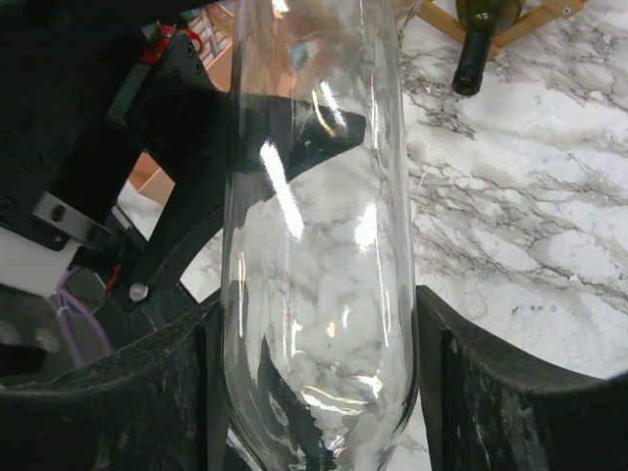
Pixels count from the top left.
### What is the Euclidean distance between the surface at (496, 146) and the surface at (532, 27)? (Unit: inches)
Approx. 5.3 inches

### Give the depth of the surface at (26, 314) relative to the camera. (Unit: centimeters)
Approx. 14.8 centimeters

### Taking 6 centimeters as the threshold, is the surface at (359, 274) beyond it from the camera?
Yes

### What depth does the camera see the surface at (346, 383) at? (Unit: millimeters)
Approx. 100 millimeters

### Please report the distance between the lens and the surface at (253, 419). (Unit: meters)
Approx. 0.102 meters

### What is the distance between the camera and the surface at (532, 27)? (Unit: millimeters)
Approx. 453 millimeters

